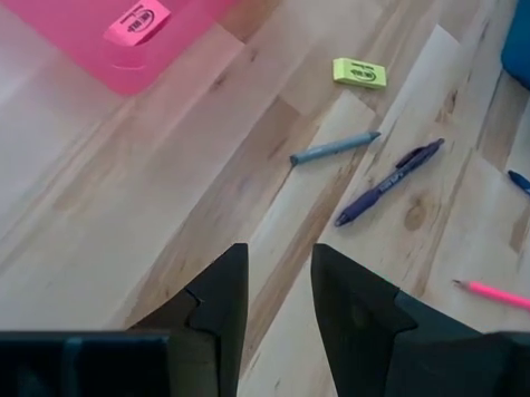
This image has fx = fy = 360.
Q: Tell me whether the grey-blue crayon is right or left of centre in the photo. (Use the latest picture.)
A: right
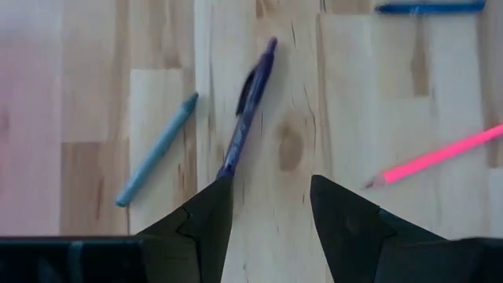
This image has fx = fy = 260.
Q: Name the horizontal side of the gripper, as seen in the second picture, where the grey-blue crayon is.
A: left
